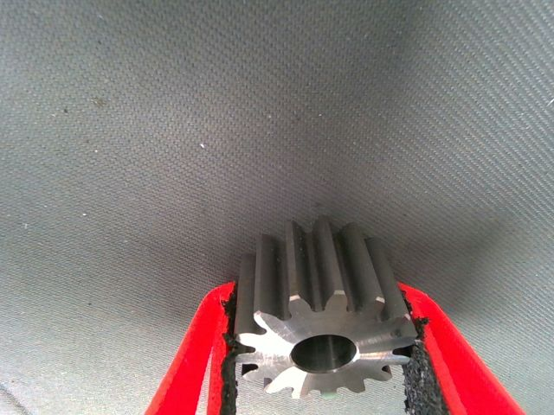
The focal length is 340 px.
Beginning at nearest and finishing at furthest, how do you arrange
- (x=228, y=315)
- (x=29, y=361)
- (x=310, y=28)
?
(x=310, y=28) < (x=228, y=315) < (x=29, y=361)

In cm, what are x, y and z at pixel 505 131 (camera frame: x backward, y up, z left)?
(-7.3, 1.7, -4.8)

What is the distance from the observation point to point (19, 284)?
0.294ft

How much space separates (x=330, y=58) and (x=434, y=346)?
62 millimetres

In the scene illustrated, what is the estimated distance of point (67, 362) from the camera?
4.35 inches

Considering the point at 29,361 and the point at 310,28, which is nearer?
the point at 310,28

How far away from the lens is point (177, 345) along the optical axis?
10.8 centimetres

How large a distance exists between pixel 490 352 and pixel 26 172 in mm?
150

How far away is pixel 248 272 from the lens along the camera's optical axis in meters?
0.084

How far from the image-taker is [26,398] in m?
0.121

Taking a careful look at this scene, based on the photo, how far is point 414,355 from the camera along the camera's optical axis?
0.077 metres

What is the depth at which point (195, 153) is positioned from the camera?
0.235 ft

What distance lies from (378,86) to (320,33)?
1.5cm

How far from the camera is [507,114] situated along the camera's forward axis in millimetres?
71

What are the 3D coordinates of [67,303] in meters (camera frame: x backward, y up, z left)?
(-0.095, -0.027, 0.061)

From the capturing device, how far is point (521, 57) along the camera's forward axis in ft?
0.212

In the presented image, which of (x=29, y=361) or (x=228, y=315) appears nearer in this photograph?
(x=228, y=315)

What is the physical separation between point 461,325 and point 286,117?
91 mm

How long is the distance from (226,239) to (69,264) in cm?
4.2

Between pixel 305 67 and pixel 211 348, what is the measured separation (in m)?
0.062

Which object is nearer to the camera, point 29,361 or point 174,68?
point 174,68

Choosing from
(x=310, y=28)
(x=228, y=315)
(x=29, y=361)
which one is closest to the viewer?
(x=310, y=28)

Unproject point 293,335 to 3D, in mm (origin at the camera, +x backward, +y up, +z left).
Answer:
(-73, -27, -2)
